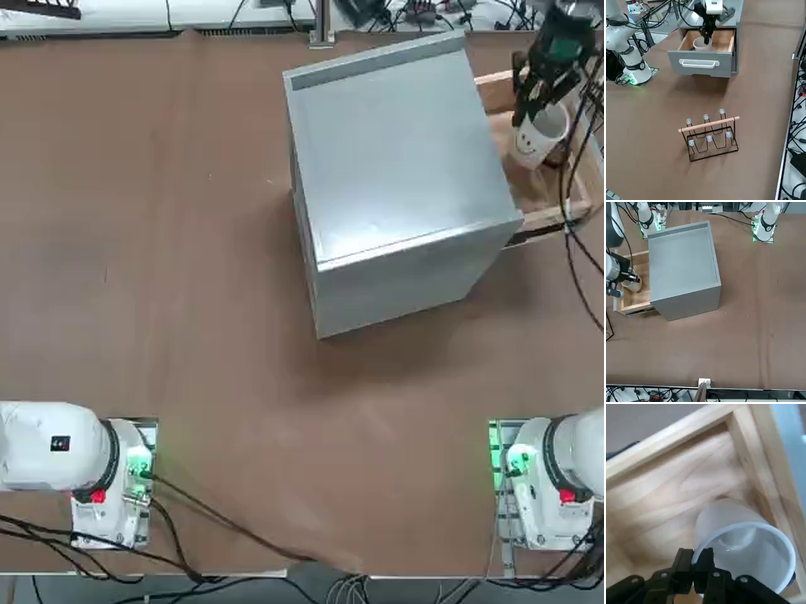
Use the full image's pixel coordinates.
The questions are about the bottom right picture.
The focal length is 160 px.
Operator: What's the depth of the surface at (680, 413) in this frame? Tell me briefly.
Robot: About 37.7 centimeters from the camera.
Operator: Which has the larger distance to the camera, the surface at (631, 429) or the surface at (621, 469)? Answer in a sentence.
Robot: The surface at (631, 429) is further away.
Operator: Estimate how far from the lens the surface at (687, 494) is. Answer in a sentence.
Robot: The depth is 27.1 centimeters.
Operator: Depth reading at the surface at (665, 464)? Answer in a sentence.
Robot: The depth is 25.2 centimeters.
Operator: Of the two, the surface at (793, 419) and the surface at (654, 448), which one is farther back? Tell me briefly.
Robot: Probably the surface at (654, 448).
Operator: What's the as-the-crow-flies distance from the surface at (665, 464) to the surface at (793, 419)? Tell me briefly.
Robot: Estimated: 18.5 centimeters.
